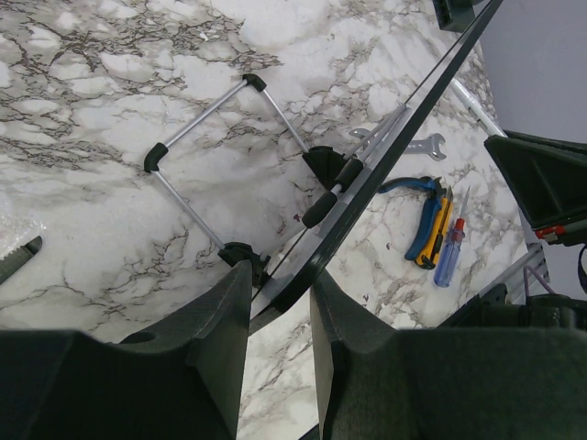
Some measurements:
How far away does the spot at pixel (573, 135) sit from the point where this was shot? Answer: 67.7 centimeters
How far away does the spot at pixel (113, 26) sit from the point where this was shot? Answer: 28.4 centimeters
How far away does the spot at pixel (210, 335) sit from the point where this was shot? Answer: 7.6 centimeters
How far away does the spot at pixel (175, 418) sit from the point where this was shot? Answer: 6.0 centimeters
How far away does the spot at pixel (488, 157) sit from the point where this was shot? Answer: 69.0 centimeters
How far away does the spot at pixel (225, 135) sit from the point where this was shot? Answer: 33.6 centimeters
distance from camera to the spot at pixel (172, 302)? Answer: 28.9 centimeters
